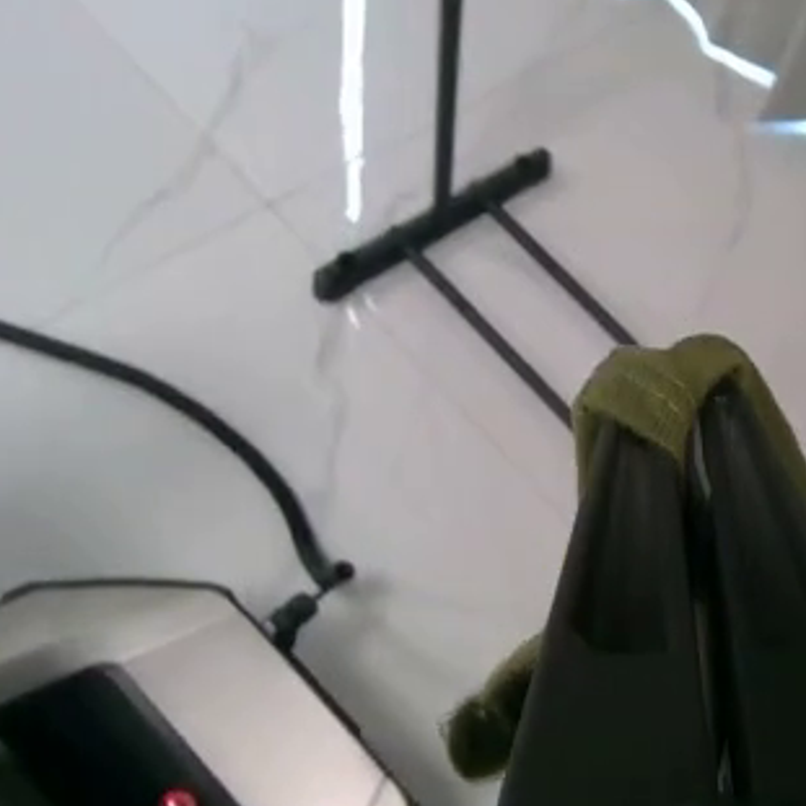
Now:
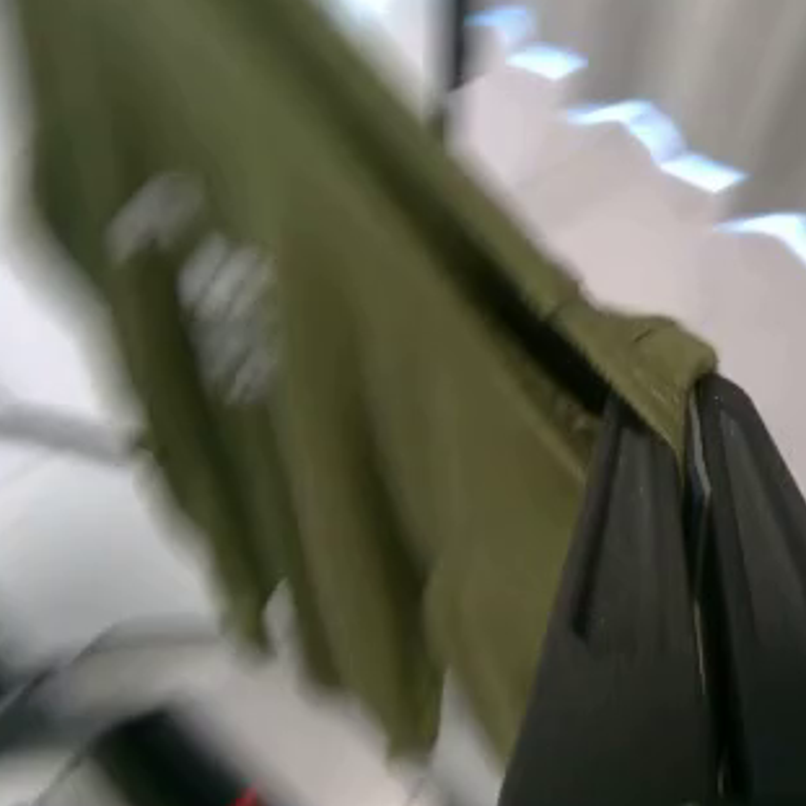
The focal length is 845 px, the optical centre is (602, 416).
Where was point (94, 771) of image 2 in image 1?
out of view
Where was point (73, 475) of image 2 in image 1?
[18, 373]
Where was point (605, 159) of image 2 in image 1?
[640, 39]
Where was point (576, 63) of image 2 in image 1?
out of view
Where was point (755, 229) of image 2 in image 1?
[801, 131]
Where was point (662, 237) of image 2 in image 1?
[695, 136]
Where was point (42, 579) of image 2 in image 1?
out of view
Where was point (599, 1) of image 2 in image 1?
out of view
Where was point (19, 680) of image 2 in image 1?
out of view
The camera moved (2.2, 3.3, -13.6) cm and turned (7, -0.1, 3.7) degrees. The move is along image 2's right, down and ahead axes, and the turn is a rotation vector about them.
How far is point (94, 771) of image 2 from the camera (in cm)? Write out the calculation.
Match in image 1: out of view, so can't triangulate
Estimated depth ~ 51.3 cm
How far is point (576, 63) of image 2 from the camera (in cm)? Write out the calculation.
Match in image 1: out of view, so can't triangulate
Estimated depth ~ 167.6 cm
